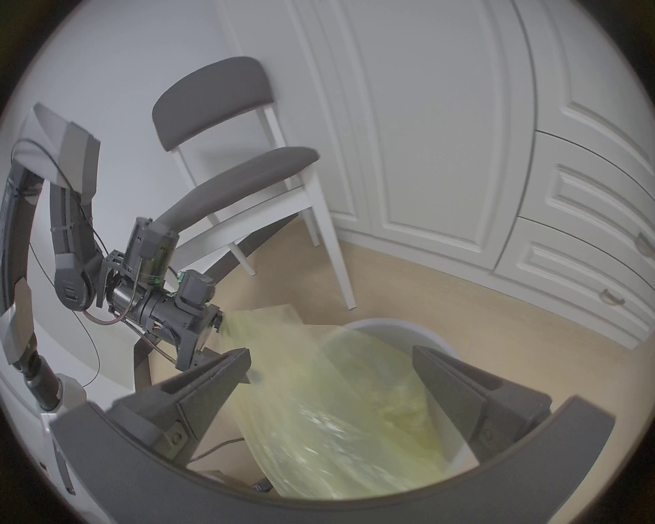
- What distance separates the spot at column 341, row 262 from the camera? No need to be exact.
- Roughly 401 mm.
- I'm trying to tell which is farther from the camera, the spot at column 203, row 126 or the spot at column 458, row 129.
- It's the spot at column 203, row 126.
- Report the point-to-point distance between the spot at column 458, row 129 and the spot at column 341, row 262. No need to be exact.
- I get 374 mm.
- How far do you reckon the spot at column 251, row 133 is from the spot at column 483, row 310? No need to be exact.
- 1143 mm
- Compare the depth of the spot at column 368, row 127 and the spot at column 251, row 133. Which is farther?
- The spot at column 251, row 133 is farther.
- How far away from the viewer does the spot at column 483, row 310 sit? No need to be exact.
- The depth is 391 mm.
